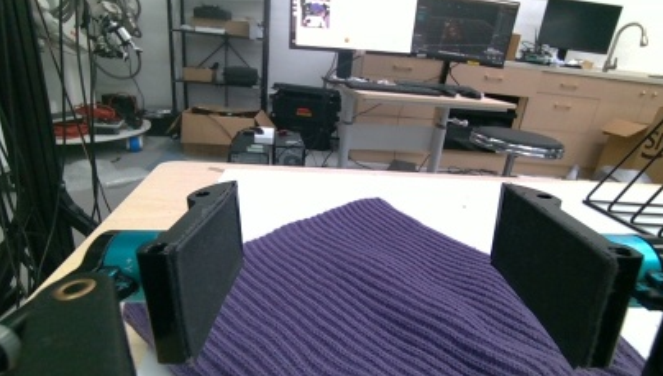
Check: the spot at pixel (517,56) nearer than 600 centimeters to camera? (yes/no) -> Yes.
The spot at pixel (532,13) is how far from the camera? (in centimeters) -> Approximately 302.2 centimeters.
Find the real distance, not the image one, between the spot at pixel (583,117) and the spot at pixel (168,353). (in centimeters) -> Approximately 341.4 centimeters.
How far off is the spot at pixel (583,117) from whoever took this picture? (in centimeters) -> Approximately 276.6 centimeters.
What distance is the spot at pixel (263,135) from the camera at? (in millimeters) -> Approximately 1701 millimeters.
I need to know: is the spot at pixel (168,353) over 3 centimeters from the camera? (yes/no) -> Yes.
